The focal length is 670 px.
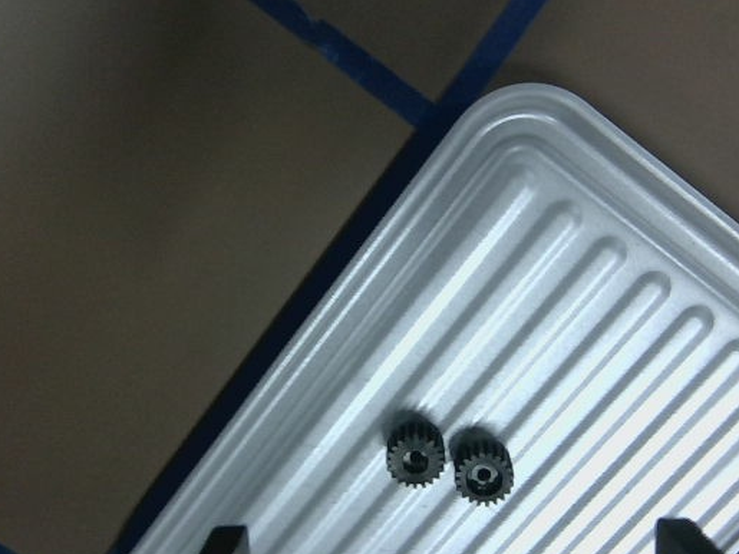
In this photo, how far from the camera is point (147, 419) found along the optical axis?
259mm

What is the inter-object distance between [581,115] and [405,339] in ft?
0.318

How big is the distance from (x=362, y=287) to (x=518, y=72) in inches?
3.54

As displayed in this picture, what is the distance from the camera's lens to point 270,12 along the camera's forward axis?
22.4 centimetres

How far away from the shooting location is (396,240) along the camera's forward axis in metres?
0.234

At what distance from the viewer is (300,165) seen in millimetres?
234

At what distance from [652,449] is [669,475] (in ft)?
0.042

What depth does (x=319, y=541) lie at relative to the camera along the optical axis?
0.857 ft

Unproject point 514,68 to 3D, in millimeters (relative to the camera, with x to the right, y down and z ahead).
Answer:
(48, -69, 220)

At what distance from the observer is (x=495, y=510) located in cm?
25.2

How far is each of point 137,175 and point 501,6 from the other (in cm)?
13.7

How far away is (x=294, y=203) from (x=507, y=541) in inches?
6.00

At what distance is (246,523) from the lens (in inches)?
10.32

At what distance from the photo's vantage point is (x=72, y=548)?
10.77 inches

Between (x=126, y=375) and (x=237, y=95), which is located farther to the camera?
(x=126, y=375)

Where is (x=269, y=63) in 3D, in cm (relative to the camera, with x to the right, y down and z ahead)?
(-3.3, -7.1, 22.7)

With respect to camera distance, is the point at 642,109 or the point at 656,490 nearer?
the point at 642,109

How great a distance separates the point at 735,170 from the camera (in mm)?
221

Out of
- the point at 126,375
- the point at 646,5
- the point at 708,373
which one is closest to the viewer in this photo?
the point at 646,5

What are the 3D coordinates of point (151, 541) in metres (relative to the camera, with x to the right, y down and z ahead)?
(-0.084, 0.102, 0.258)

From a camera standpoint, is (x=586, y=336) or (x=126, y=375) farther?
(x=126, y=375)

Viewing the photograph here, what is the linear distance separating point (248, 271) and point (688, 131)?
158mm

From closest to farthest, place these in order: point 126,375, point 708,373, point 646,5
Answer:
1. point 646,5
2. point 708,373
3. point 126,375
